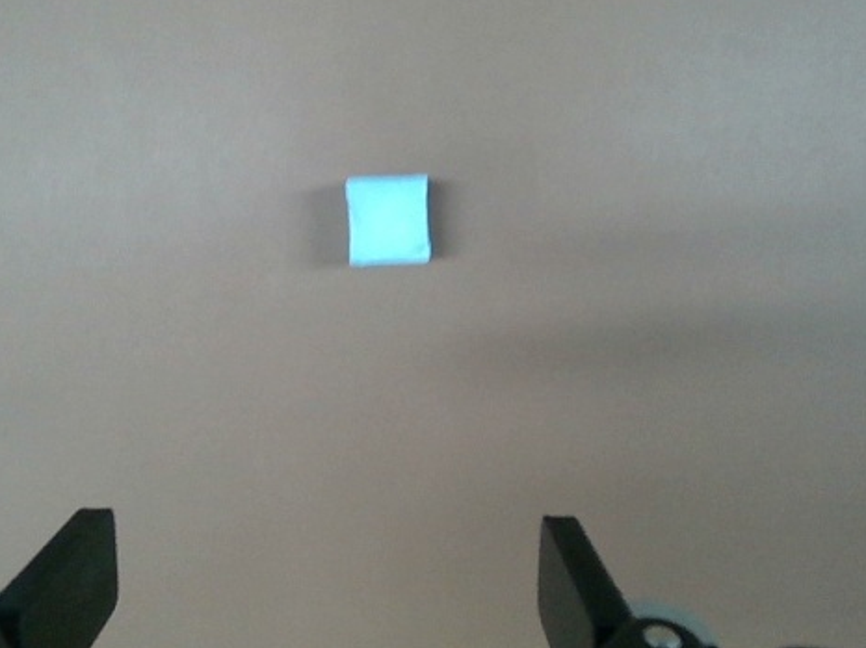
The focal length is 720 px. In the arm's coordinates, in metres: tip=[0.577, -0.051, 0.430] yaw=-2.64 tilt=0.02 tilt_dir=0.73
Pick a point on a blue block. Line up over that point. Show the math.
Blue block: pixel (387, 203)
Where the gripper would land: (369, 312)
Gap right in the image: about 0.016 m
Gap up in the image: about 0.088 m
Image right, in the arm's axes = (cos(yaw), sin(yaw)) = (cos(-2.64), sin(-2.64)) = (-0.877, -0.481)
Image up, in the arm's axes = (-sin(yaw), cos(yaw)) = (0.481, -0.877)
Move = gap right * image right + gap up * image up = 0.016 * (-0.877, -0.481) + 0.088 * (0.481, -0.877) = (0.028, -0.085) m
New position = tip + move = (0.577, -0.051) + (0.028, -0.085) = (0.605, -0.136) m
Distance to move = sqrt(0.028^2 + (-0.085)^2) = 0.089 m
Already lined up (within 0.02 m)? 0.089 >= 0.02, so no
